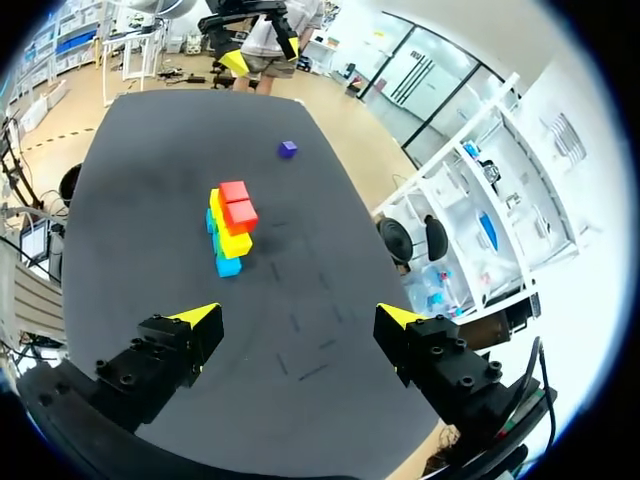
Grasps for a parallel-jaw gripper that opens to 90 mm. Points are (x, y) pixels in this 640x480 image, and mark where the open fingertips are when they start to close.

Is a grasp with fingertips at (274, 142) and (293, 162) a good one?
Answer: Yes

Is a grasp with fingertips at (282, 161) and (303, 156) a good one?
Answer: No

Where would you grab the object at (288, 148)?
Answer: [[276, 143], [292, 161]]

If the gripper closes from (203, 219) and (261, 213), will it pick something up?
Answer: Yes

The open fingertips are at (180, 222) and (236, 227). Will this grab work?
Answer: No

